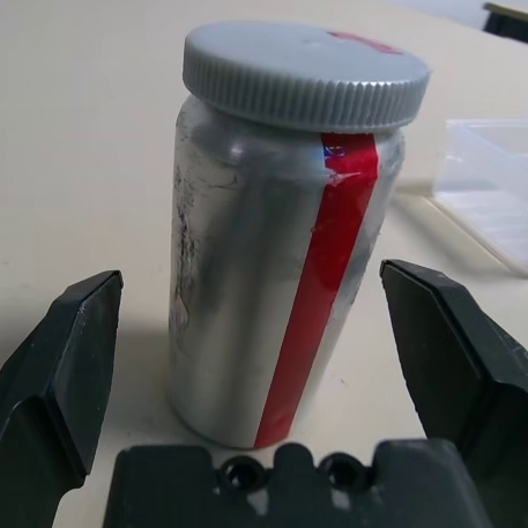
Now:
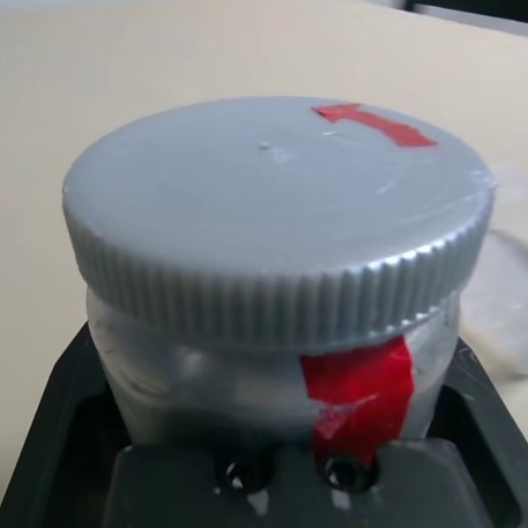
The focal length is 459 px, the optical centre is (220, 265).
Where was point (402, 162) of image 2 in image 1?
moved
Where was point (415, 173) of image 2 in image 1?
moved
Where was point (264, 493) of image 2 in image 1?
on the gripper
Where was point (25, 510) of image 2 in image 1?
on the gripper
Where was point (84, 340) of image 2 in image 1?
on the gripper
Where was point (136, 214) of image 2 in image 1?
moved
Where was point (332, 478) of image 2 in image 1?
on the gripper
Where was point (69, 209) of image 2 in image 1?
moved
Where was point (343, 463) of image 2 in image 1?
on the gripper
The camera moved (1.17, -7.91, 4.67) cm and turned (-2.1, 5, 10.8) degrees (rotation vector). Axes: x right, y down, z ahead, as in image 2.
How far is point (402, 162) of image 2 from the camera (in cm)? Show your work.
Match in image 1: it moved, so can't triangulate
Depth: about 7.0 cm
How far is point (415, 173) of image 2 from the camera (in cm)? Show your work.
Match in image 1: it moved, so can't triangulate
Depth: about 6.7 cm
